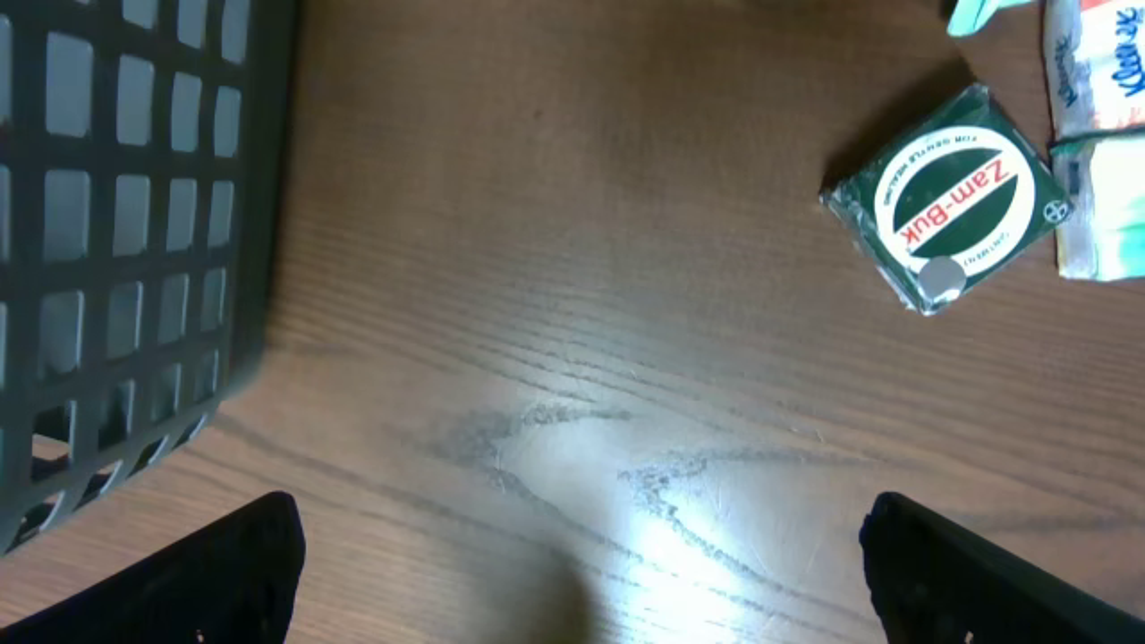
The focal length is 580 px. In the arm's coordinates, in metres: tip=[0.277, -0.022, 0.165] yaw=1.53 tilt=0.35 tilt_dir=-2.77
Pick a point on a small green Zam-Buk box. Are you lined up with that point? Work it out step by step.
Small green Zam-Buk box: at (956, 199)
Spot straight below the gripper: (630, 343)
Gap right in the picture ~ 0.121 m
Gap up in the picture ~ 0.064 m
Picture right, in the arm's axes = (cos(yaw), sin(yaw)) = (cos(1.53), sin(1.53)) = (0.041, 0.999)
Picture up, in the arm's axes = (-sin(yaw), cos(yaw)) = (-0.999, 0.041)
Move = gap right * picture right + gap up * picture up = 0.121 * (0.041, 0.999) + 0.064 * (-0.999, 0.041) = (-0.059, 0.124) m
Goal = tip + move = (0.277, -0.022) + (-0.059, 0.124) = (0.218, 0.102) m
Distance to move = sqrt((-0.059)**2 + 0.124**2) = 0.137 m
Lined up (within 0.02 m)? 0.137 >= 0.02, so no
